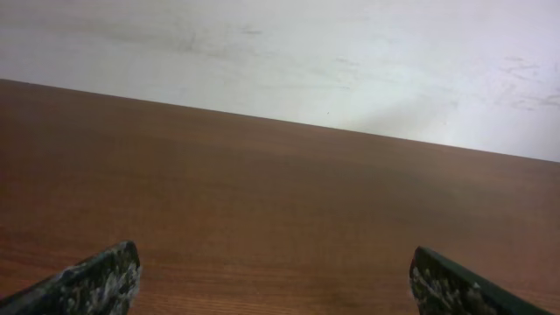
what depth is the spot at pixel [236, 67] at 57.4 centimetres.
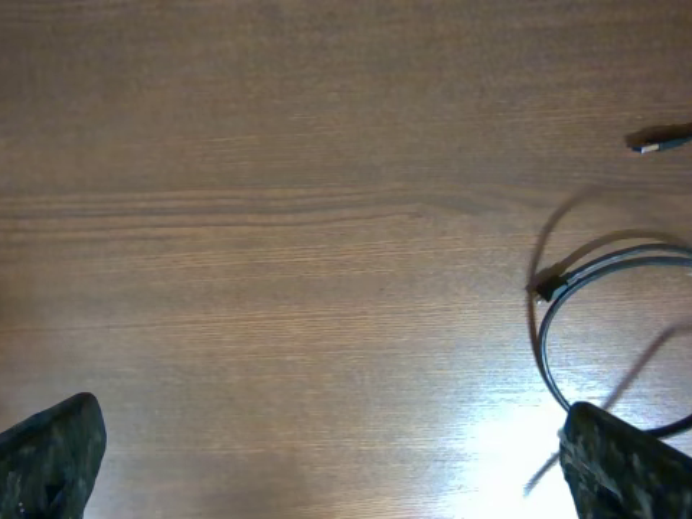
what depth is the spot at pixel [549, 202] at 35.8 centimetres.
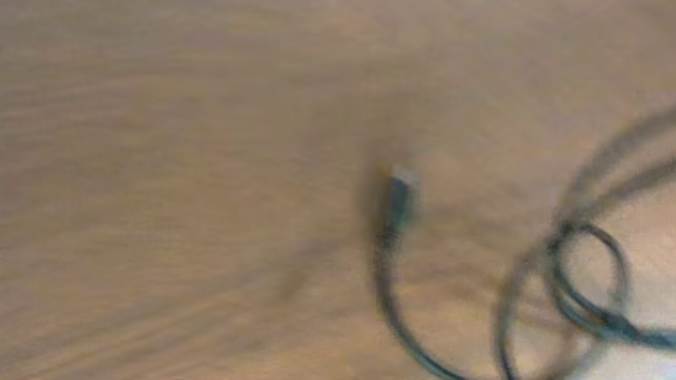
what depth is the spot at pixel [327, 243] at 36.6 centimetres.
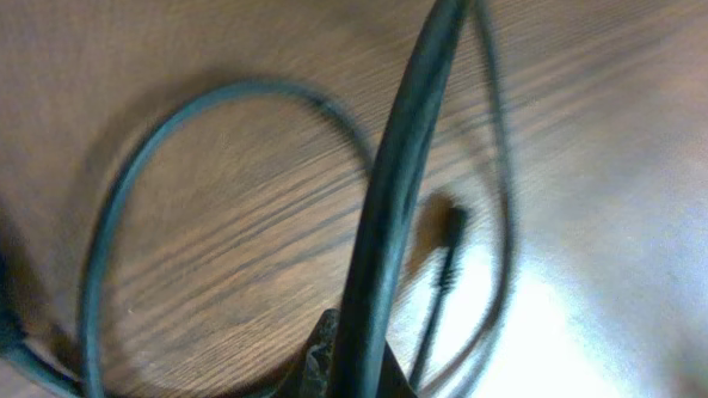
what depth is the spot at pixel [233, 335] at 16.2 centimetres.
